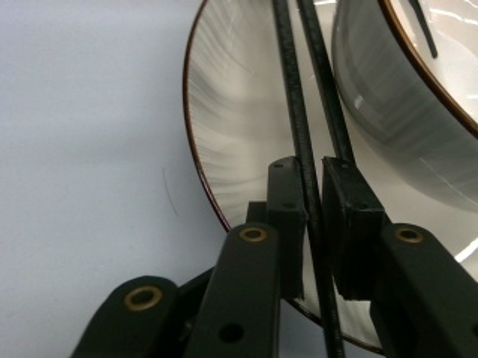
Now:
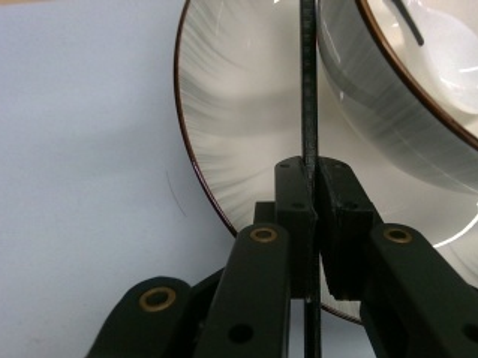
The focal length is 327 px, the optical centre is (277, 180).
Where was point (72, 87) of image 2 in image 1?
[78, 75]
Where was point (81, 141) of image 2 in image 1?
[79, 128]
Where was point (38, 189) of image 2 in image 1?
[26, 171]
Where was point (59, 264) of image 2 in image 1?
[35, 252]
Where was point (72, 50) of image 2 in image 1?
[84, 39]
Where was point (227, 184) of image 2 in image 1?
[227, 182]
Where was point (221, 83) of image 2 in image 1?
[229, 83]
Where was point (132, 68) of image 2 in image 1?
[142, 63]
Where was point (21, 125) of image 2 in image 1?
[20, 105]
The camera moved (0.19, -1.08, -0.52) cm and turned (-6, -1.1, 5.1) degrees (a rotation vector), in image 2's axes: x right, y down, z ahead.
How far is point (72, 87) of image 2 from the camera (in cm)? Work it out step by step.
Same point in image 1: (78, 75)
Lens distortion: small
With the camera's turn undone = (78, 75) rotated by (6, 1.1, -5.1) degrees = (69, 56)
Shift in y = 56 - 87 = -31 px
Pixels from centre = 56 - 180 = -124 px
Depth = (focal length × move down - pixels from centre × move ahead) / shift = (327 × (-1.08) - (-124) × (-0.52)) / (-31) = (-353.16 - 64.48) / (-31) = -417.64 / (-31) = 13.5 cm
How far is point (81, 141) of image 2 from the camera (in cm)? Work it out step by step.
Same point in image 1: (79, 128)
Lens distortion: small
With the camera's turn undone = (79, 128) rotated by (6, 1.1, -5.1) degrees = (78, 111)
Shift in y = 111 - 141 = -30 px
Pixels from centre = 111 - 180 = -69 px
Depth = (focal length × move down - pixels from centre × move ahead) / shift = (327 × (-1.08) - (-69) × (-0.52)) / (-30) = (-353.16 - 35.88) / (-30) = -389.04 / (-30) = 13.0 cm
